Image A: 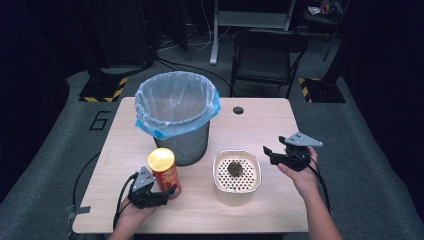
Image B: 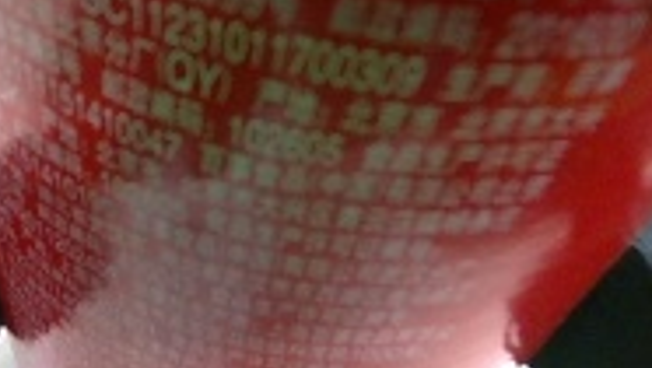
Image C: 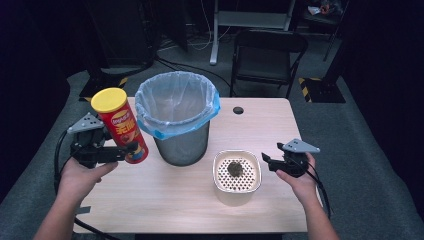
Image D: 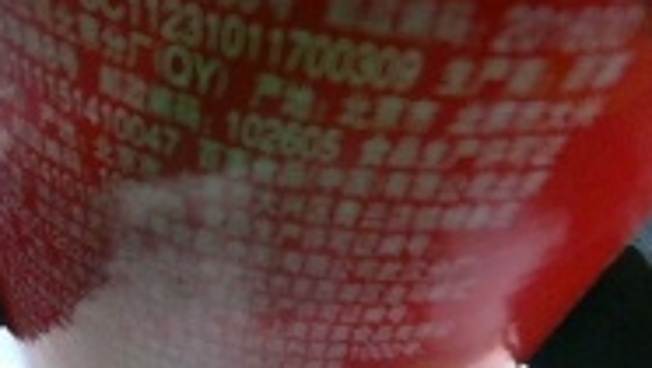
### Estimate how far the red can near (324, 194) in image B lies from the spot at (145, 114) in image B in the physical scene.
Just about 1.2 centimeters.

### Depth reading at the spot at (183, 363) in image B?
About 6.2 centimeters from the camera.

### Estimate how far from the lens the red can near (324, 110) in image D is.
4.4 centimeters from the camera.

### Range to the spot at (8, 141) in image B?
Maybe 5.2 centimeters.

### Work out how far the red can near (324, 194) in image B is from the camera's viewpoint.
Its depth is about 4.8 centimeters.

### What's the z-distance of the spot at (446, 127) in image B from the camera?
The camera is 4.5 centimeters from the spot at (446, 127) in image B.

